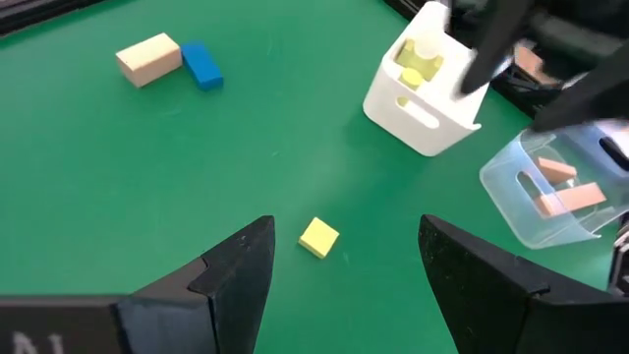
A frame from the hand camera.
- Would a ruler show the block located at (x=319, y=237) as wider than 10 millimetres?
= Yes
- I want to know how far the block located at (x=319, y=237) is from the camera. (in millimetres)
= 325
